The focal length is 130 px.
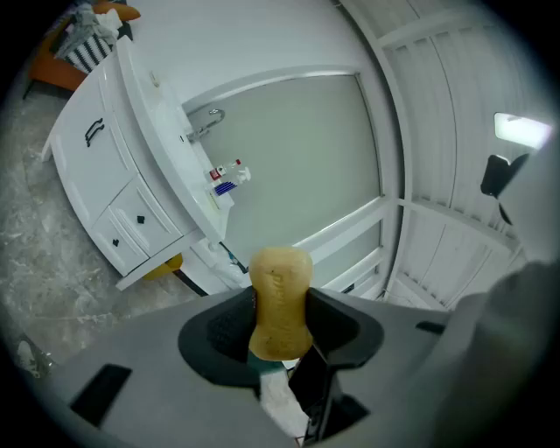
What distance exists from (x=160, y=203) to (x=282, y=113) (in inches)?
42.59

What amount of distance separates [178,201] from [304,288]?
0.494 m

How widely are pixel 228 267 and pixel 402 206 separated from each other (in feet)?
8.262

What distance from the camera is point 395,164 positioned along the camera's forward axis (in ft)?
4.273

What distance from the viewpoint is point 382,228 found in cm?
187.5

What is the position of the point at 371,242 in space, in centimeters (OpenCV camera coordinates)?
(152.1, 32.5, 194.4)

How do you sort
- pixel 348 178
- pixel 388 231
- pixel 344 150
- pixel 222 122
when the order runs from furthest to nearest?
pixel 388 231 > pixel 348 178 > pixel 344 150 > pixel 222 122

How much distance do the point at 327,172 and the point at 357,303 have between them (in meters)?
1.383

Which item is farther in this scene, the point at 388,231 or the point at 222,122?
the point at 388,231

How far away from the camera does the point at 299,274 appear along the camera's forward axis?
89 mm

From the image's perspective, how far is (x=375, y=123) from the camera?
113.8 centimetres

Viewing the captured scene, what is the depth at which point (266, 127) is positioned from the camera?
3.011 feet

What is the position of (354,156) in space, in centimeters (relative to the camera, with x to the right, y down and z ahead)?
(82.5, -74.8, 126.1)

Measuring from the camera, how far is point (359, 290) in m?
2.222

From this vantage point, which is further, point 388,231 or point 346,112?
point 388,231

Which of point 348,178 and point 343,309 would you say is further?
point 348,178

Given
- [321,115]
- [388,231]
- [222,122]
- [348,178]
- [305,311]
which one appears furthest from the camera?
[388,231]

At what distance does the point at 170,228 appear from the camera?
41.3 centimetres

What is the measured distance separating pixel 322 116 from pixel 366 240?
1798mm

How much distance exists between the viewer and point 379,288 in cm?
254.6

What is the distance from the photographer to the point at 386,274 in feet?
7.685

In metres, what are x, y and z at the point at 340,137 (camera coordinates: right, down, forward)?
(0.609, -0.867, 1.130)

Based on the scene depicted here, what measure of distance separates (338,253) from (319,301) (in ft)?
6.174
